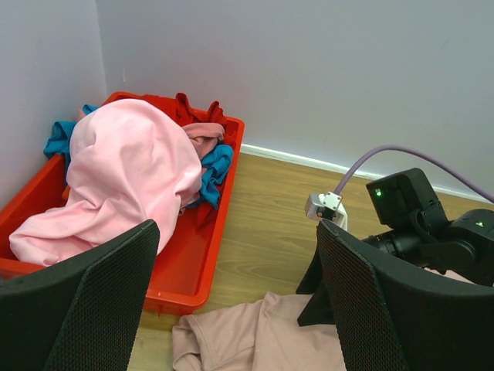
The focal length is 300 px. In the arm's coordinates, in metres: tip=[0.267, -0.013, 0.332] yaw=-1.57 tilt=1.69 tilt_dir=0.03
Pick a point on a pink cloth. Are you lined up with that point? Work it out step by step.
Pink cloth: at (134, 169)
Spot straight below the gripper: below the picture
Error right in the picture ~ -0.120 m
Error up in the picture ~ 0.231 m
Picture right, in the arm's axes = (cos(yaw), sin(yaw)) = (cos(-1.57), sin(-1.57)) = (0.001, -1.000)
Picture up, in the arm's axes = (-sin(yaw), cos(yaw)) = (1.000, 0.001)
Move = error right * picture right + error up * picture up = -0.120 * (0.001, -1.000) + 0.231 * (1.000, 0.001) = (0.231, 0.120) m
New position = tip + move = (0.267, -0.013) + (0.231, 0.120) = (0.498, 0.107) m
Length of the move = sqrt(0.231**2 + 0.120**2) = 0.260 m
Lined up (within 0.02 m)? 0.260 >= 0.02, so no
